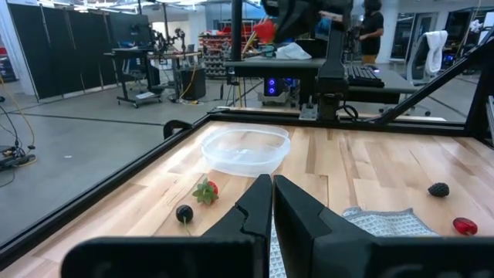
> Please say distance from gripper finger tip until the strawberry near (206, 192). I need it in cm. Roughly is fine.
The distance separating the strawberry near (206, 192) from the fingertips is 30 cm.
> What's the distance between the gripper's fingertips and the dark berry near (440, 188), in cm? Roughly is fine.
Distance from the fingertips to the dark berry near (440, 188): 43 cm.
